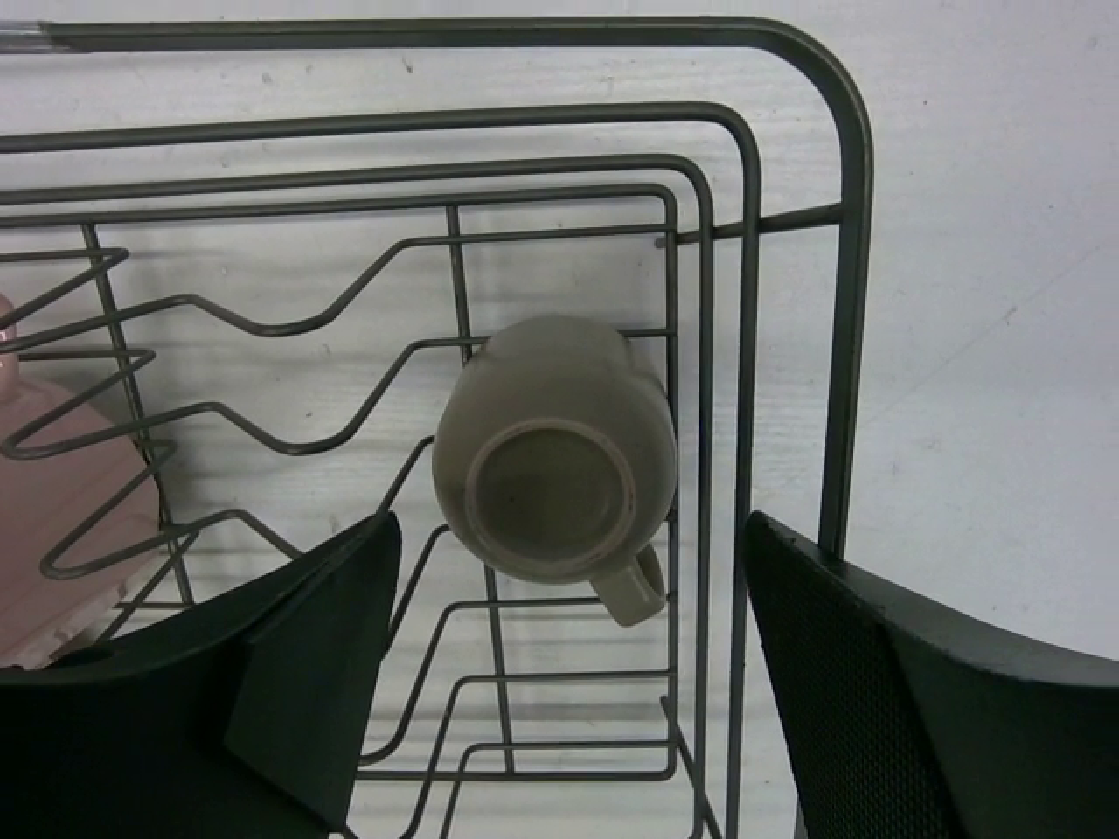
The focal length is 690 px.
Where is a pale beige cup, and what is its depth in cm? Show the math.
Pixel: (553, 458)
Edge pixels: (435, 455), (675, 477)
Size in pixels = √((675 − 435)² + (477 − 455)²) = 241 px
True size ≈ 5.9 cm
Depth = focal length × true size / size in pixels = 690 × 5.9 / 241 = 16.9 cm
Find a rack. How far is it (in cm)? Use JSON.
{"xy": [852, 231], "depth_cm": 10.9}
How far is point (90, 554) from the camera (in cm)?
19.8
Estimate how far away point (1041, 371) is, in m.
0.226
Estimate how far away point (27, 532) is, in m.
0.178
